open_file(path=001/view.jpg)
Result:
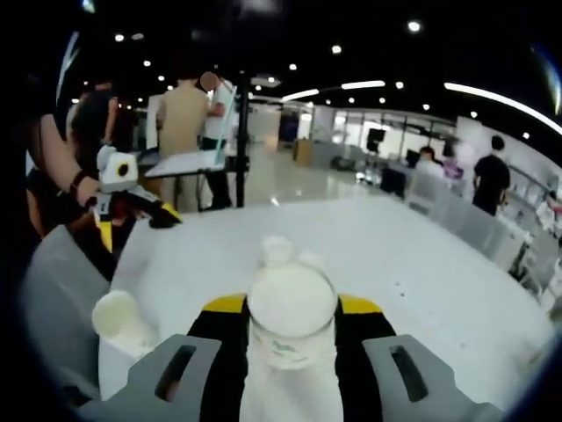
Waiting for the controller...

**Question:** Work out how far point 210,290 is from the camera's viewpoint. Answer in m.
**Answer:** around 0.30 m

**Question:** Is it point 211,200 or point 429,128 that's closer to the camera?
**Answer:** point 211,200

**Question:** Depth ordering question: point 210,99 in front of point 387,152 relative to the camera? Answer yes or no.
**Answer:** yes

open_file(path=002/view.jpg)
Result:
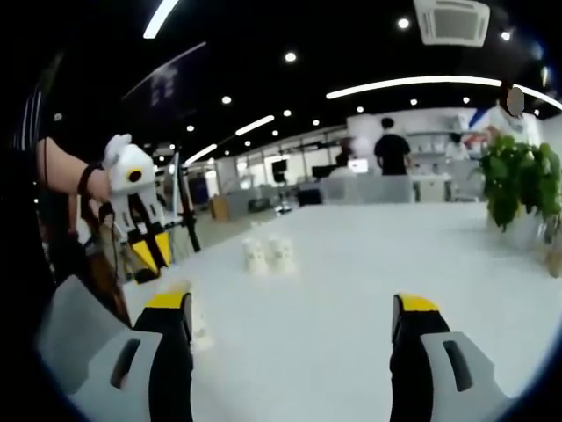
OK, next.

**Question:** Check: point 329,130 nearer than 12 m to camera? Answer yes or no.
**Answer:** yes

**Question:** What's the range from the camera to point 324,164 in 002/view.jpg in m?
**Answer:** around 5.69 m

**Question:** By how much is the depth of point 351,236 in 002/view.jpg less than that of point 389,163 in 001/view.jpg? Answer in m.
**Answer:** 3.56 m

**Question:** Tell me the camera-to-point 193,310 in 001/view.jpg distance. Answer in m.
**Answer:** around 0.25 m

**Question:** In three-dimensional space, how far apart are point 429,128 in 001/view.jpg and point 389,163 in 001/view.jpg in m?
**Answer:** around 1.81 m

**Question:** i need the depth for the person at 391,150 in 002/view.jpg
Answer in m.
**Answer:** around 2.09 m

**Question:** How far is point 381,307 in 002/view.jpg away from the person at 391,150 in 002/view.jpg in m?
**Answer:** around 2.37 m

